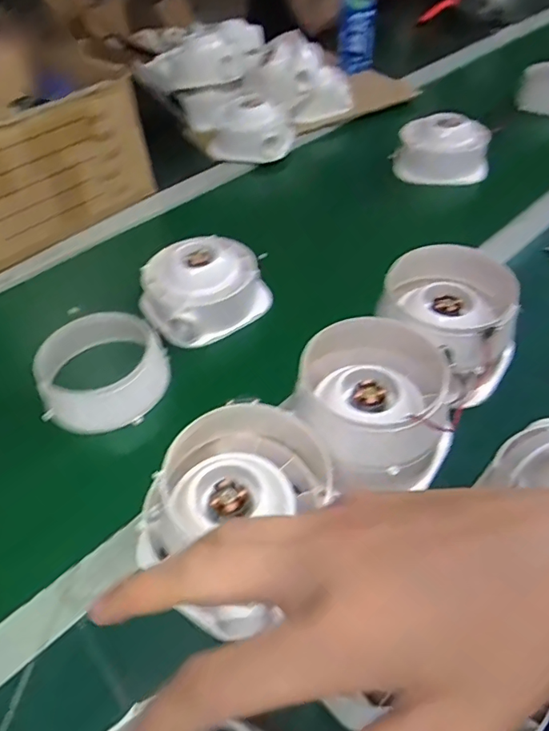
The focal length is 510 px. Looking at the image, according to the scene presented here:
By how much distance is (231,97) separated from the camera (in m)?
0.820

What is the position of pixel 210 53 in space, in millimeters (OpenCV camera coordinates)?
(-107, -527, 869)

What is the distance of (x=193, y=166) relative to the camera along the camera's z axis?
1029 millimetres

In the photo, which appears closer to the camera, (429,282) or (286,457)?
(286,457)

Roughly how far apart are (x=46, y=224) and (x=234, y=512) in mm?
525

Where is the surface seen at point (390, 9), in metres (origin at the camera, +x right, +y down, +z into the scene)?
(0.299, -0.920, 1.330)

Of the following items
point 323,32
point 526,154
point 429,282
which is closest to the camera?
point 429,282

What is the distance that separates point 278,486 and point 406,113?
922 millimetres

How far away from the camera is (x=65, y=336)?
51.4cm

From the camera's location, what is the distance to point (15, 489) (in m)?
0.536

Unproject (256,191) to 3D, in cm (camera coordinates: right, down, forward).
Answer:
(-2.8, -27.0, 79.9)

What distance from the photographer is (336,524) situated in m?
0.176

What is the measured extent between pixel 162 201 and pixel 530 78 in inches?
26.30

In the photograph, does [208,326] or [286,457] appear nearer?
[286,457]

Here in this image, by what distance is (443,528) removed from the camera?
0.538 ft

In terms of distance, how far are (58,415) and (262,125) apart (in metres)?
0.569

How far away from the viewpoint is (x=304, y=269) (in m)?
0.920

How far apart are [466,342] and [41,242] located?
0.577m

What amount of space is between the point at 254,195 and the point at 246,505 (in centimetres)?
56.8

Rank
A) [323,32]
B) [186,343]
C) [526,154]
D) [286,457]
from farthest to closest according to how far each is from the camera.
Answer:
[323,32], [526,154], [186,343], [286,457]

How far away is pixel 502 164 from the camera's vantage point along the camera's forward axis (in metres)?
0.951

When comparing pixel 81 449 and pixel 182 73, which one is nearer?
pixel 81 449

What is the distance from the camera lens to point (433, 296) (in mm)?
505
